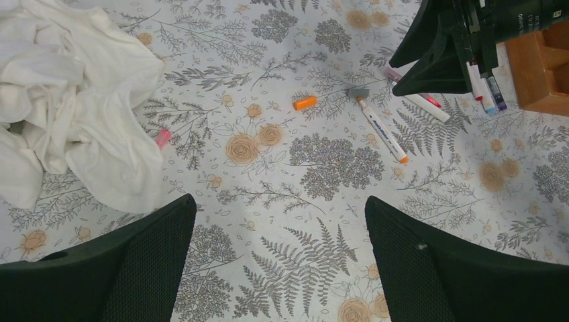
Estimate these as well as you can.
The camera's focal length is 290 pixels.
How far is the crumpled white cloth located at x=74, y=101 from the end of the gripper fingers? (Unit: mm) 255 mm
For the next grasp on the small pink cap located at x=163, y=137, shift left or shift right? Left
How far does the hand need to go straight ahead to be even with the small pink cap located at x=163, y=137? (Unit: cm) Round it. 16 cm
